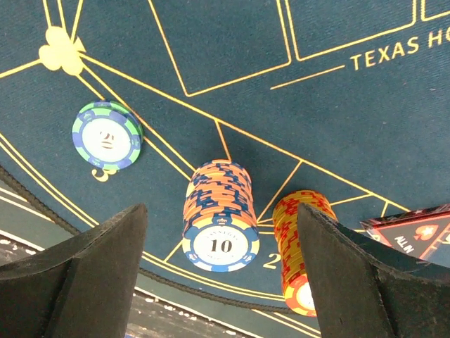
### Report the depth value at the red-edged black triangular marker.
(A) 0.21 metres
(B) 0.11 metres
A

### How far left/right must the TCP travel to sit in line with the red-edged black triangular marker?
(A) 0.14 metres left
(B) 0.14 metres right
B

